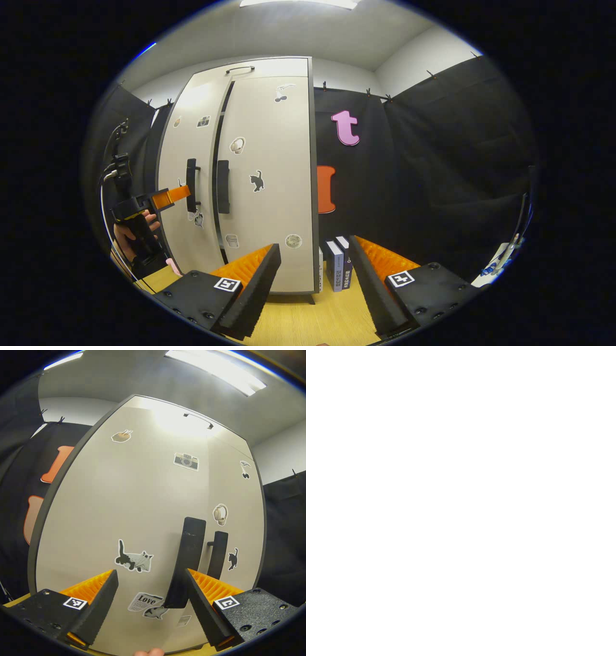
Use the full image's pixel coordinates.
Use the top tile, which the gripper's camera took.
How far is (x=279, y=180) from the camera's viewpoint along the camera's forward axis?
383 millimetres

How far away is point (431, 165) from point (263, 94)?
3.246ft

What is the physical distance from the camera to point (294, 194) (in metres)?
0.385

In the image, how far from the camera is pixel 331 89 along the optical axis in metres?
1.004

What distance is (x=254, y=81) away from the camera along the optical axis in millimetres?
408

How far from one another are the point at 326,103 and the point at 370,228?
1012 millimetres

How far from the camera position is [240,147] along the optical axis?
381 mm

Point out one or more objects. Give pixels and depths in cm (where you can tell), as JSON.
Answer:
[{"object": "desk", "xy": [308, 321]}, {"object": "cabinet", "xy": [250, 168], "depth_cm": 37.9}]

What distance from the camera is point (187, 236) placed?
0.342 meters

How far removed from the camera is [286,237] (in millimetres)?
372

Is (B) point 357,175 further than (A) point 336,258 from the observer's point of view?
Yes

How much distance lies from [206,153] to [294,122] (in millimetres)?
278

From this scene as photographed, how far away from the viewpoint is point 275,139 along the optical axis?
1.285ft

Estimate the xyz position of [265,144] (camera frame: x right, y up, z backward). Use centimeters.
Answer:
(-11.2, 9.8, -38.9)

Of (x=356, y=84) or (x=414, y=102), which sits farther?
(x=356, y=84)

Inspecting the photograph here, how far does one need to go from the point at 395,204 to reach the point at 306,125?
899 mm

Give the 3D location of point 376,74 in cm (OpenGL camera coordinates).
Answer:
(100.7, 174.8, -164.8)

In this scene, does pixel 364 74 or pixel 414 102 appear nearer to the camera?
pixel 414 102
